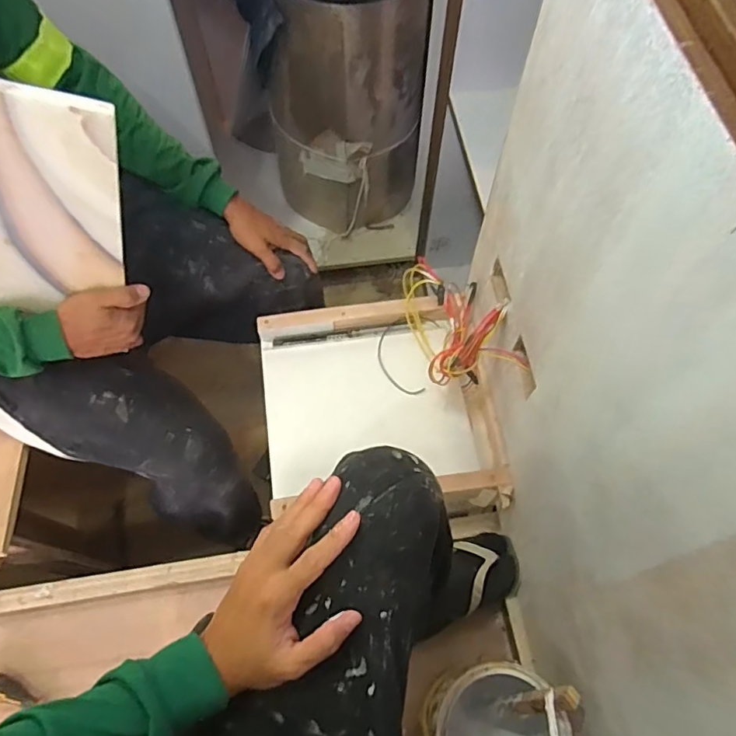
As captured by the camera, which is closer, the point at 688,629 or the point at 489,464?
the point at 688,629

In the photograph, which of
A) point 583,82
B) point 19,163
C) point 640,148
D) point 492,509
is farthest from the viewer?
point 492,509

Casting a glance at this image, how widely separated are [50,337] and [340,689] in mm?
600

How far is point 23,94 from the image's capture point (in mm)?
547

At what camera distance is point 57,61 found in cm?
79.2

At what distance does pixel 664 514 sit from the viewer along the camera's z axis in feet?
1.406

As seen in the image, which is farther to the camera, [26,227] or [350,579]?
[26,227]

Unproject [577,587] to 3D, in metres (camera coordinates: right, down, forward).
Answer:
(0.243, 0.256, 0.604)

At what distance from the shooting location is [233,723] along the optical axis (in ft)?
1.430

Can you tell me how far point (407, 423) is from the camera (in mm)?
881

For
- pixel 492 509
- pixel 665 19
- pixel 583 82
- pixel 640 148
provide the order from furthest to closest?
pixel 492 509
pixel 583 82
pixel 640 148
pixel 665 19

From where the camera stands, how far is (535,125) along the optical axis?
23.46 inches

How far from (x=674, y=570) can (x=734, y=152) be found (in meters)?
0.304

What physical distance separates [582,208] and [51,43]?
73.3cm

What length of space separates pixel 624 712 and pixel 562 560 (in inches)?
6.71

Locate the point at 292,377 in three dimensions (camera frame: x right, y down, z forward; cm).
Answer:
(-12.7, 2.0, 92.5)

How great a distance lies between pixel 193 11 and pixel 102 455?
1141 mm

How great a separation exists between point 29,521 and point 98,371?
60.3 cm

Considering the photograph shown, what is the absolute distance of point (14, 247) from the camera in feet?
2.215

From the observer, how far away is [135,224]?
0.915m

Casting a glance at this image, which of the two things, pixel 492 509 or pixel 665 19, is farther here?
pixel 492 509

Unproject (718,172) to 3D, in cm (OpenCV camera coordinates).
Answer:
(21.6, -11.8, 34.6)

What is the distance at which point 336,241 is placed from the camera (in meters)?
1.544
